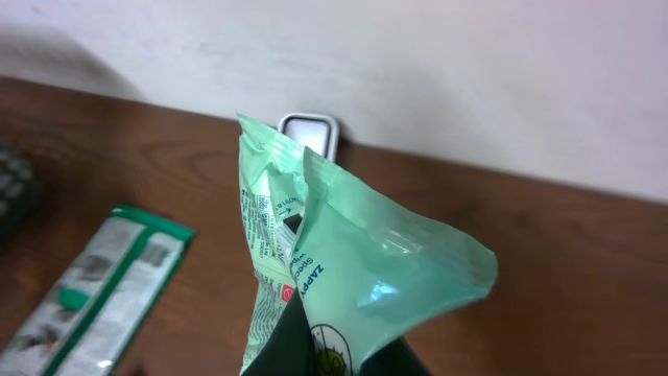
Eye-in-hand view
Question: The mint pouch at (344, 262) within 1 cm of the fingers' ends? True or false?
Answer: False.

